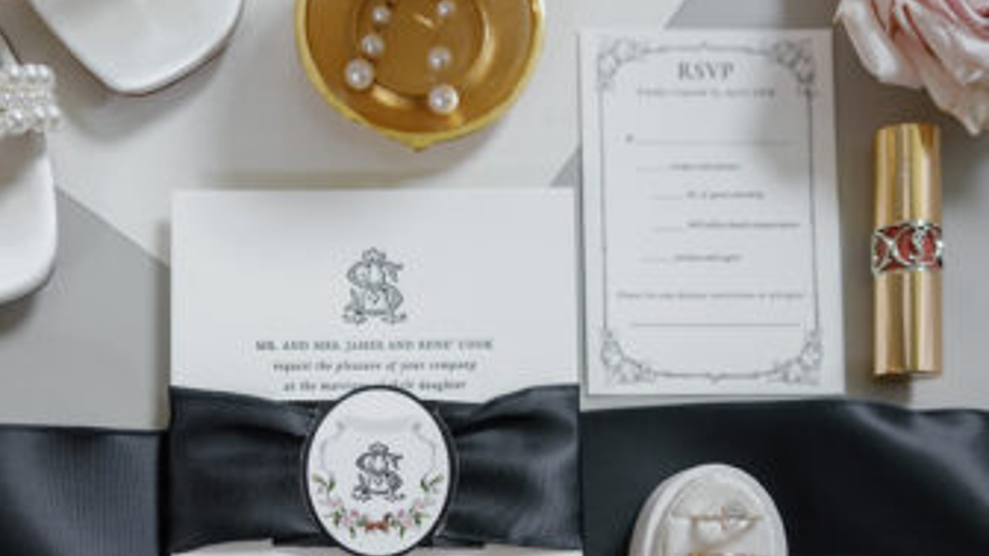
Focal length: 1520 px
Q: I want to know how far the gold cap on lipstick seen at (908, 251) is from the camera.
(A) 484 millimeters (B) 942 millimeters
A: (A) 484 millimeters
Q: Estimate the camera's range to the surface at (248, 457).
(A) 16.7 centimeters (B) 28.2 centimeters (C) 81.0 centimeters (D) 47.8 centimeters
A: (D) 47.8 centimeters
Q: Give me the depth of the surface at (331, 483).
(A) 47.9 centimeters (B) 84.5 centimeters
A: (A) 47.9 centimeters
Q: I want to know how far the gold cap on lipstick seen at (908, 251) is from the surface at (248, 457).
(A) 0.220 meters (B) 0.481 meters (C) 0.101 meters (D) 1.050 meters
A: (A) 0.220 meters
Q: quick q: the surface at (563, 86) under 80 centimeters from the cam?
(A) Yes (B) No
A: (A) Yes
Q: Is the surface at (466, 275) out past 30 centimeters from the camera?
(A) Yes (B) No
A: (A) Yes
